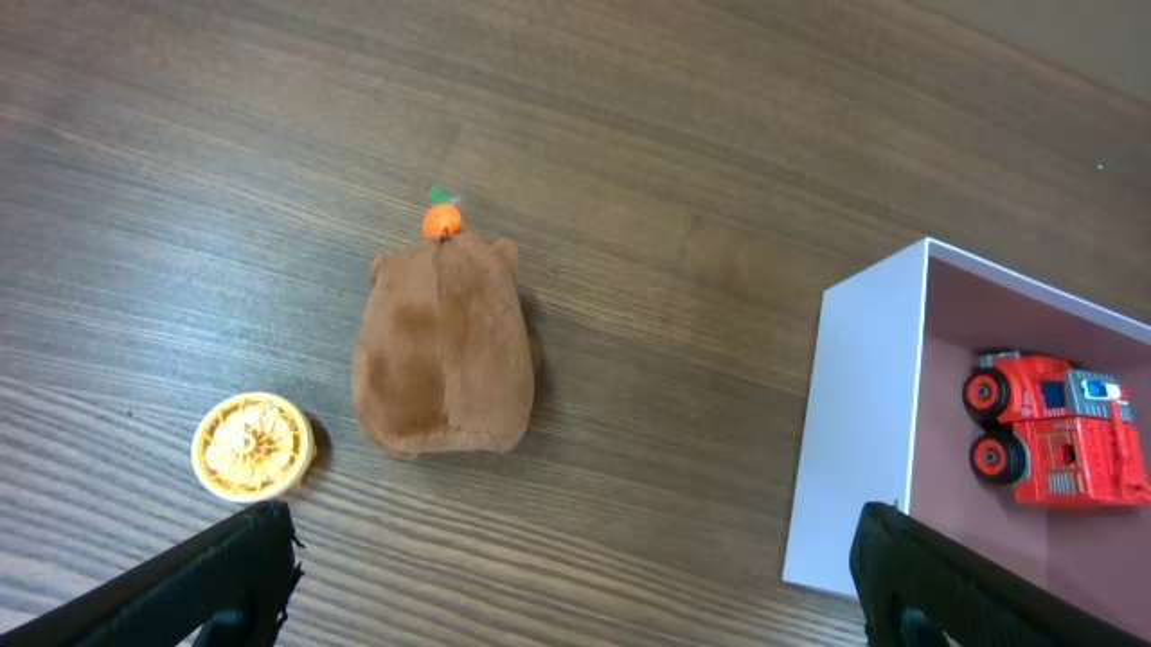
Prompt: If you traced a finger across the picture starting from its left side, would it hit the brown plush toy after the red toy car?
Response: no

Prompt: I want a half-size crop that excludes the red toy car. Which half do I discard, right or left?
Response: right

